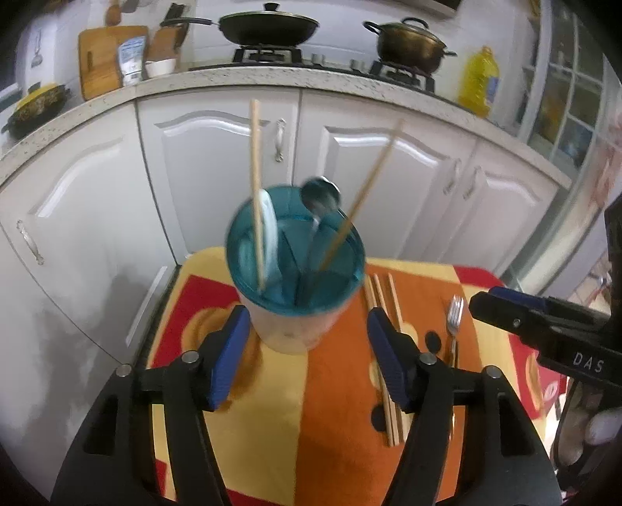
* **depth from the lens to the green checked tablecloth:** not visible
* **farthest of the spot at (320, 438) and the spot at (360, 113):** the spot at (360, 113)
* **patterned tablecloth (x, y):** (334, 389)
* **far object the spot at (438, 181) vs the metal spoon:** the spot at (438, 181)
